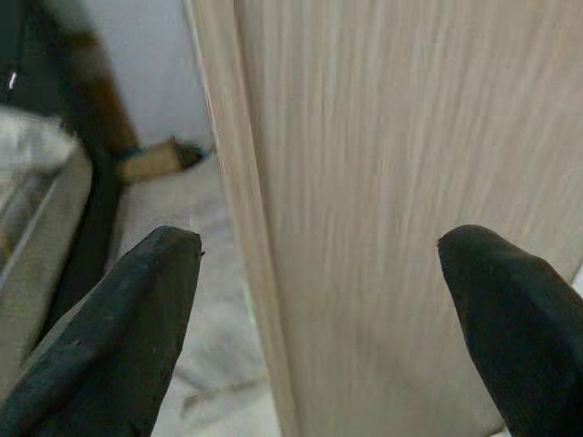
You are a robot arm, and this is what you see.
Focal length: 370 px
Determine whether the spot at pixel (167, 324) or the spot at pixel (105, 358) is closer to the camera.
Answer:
the spot at pixel (105, 358)
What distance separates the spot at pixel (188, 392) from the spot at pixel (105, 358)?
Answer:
92.9 centimetres
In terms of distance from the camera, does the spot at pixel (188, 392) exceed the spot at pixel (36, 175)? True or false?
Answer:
false
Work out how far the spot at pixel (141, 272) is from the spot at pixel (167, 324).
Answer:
1.4 centimetres
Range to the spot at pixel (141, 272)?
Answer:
7.0 centimetres
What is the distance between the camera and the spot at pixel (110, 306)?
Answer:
6.3 centimetres
